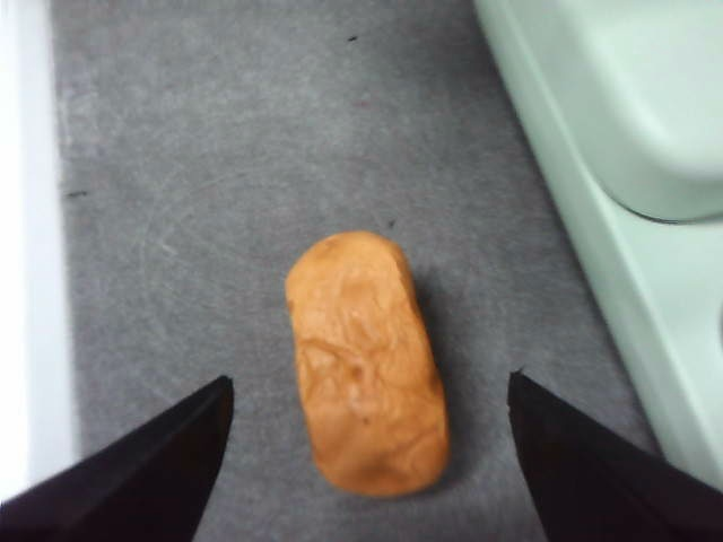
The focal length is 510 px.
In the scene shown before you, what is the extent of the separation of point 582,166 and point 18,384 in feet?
0.767

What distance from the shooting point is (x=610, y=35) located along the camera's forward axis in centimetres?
17.0

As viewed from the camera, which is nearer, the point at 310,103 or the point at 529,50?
the point at 529,50

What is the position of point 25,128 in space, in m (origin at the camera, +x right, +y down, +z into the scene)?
(-0.167, -0.069, 0.248)

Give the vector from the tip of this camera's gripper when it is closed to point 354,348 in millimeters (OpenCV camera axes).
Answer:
(-6, -4, 41)

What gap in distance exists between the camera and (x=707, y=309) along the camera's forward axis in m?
0.167

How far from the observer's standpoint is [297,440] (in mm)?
200

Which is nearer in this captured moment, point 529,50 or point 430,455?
point 430,455

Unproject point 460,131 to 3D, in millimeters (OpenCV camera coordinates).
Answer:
(45, -69, 257)

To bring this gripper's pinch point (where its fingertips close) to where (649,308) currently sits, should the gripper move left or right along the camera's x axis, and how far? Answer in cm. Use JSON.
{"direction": "right", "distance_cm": 9.1}

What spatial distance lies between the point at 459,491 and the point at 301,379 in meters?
0.080

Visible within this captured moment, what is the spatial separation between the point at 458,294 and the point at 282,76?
0.146m

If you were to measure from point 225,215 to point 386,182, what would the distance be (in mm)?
77

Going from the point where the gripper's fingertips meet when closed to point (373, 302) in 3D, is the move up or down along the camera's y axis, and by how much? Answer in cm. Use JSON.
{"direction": "up", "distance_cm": 1.9}

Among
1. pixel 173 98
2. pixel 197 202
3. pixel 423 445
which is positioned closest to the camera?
pixel 423 445

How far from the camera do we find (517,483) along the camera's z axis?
19.7 cm

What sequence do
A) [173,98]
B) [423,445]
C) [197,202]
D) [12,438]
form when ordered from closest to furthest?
[423,445], [12,438], [197,202], [173,98]

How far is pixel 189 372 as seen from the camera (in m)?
0.208

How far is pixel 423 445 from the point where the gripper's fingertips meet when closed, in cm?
4.7

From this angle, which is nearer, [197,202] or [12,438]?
[12,438]

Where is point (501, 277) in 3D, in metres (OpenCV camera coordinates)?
(0.059, 0.004, 0.229)

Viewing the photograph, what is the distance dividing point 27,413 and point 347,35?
23.3 cm

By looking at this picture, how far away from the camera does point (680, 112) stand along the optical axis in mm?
158

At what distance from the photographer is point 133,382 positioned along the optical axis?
20.5cm

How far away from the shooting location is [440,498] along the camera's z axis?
195 millimetres

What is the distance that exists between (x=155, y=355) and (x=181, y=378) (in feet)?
0.050

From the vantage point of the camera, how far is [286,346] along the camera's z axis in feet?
0.699
